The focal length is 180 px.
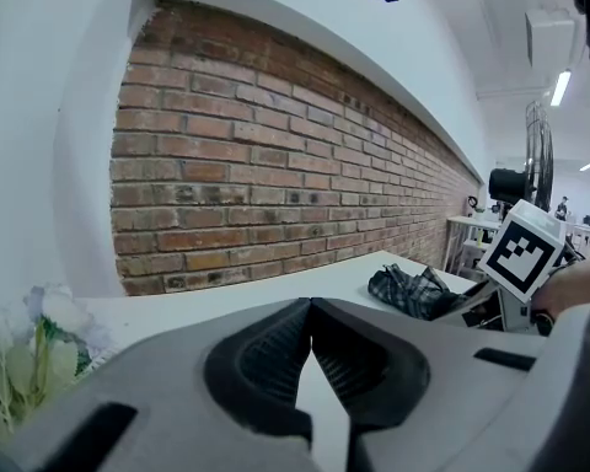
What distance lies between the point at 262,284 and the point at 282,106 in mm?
502

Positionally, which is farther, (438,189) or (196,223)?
(438,189)

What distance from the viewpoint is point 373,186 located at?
789 millimetres

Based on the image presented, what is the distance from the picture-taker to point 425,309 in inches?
9.31

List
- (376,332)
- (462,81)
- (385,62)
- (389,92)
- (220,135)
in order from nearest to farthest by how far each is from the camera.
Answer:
1. (376,332)
2. (220,135)
3. (385,62)
4. (389,92)
5. (462,81)

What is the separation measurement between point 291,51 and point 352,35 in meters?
0.208

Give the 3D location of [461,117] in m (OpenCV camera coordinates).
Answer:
(1.585, -1.068, 1.130)

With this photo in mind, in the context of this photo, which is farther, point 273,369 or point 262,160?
point 262,160

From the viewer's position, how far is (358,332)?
2.96 inches

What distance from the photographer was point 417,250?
1.241 metres

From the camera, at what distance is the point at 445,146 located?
1.290 meters

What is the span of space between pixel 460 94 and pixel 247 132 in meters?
2.142

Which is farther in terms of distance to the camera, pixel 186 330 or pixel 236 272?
pixel 236 272

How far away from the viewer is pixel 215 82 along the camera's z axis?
36.8 cm

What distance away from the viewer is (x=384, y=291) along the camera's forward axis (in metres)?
0.296

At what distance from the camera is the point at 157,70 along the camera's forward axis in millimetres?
287

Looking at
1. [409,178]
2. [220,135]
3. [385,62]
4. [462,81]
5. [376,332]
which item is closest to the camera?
[376,332]

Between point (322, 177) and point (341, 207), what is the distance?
0.492 feet

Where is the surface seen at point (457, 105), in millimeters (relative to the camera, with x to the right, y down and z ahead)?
(1459, -1117, 1034)

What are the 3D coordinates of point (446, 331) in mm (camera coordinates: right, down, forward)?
(64, 44, 64)

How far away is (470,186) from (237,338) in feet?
12.280

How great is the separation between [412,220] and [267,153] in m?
1.057

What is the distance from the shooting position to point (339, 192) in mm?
684
